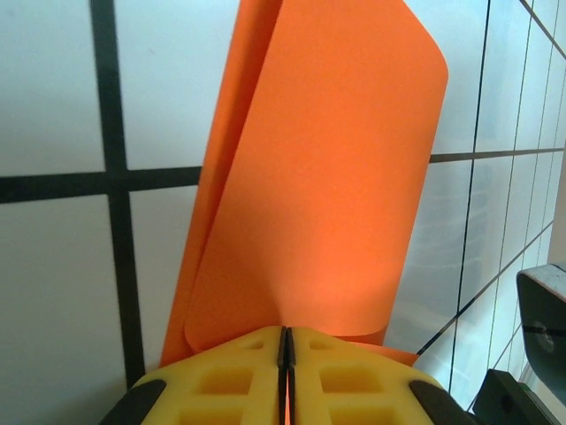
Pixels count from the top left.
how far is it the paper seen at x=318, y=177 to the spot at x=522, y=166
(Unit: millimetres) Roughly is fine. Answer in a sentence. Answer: Going straight from the paper seen at x=318, y=177 to the spot at x=522, y=166 covers 284 mm.
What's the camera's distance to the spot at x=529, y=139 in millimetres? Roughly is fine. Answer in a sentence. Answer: From the lens, the spot at x=529, y=139 is about 306 mm away.
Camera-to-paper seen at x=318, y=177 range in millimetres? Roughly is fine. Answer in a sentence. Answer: From the lens, the paper seen at x=318, y=177 is about 98 mm away.
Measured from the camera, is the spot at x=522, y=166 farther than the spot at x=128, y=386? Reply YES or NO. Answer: YES
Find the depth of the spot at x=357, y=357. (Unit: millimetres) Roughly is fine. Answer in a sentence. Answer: The range from the camera to the spot at x=357, y=357 is 73 mm.
